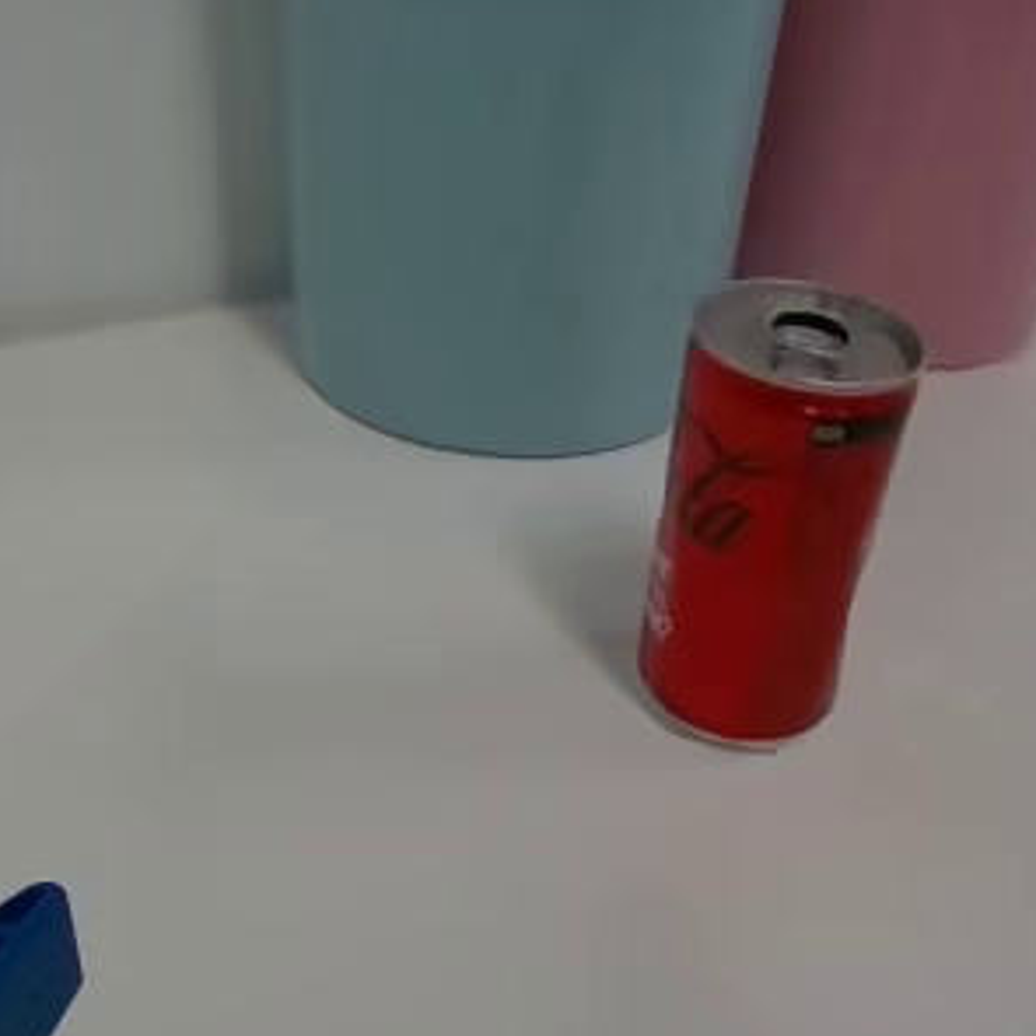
As seen in the photo, which lies farther from the camera: the small red aluminum can located at (x=778, y=519) or the pink bin located at (x=978, y=12)? The pink bin.
Set the gripper width for the small red aluminum can located at (x=778, y=519): how wide is it? I need it in cm. 4.6 cm.
Let me know the length of the small red aluminum can located at (x=778, y=519). I need it in cm. 10.9 cm.
Next, the distance between the light blue bin located at (x=533, y=33) and the pink bin located at (x=978, y=12). I need it in cm. 16.8 cm.
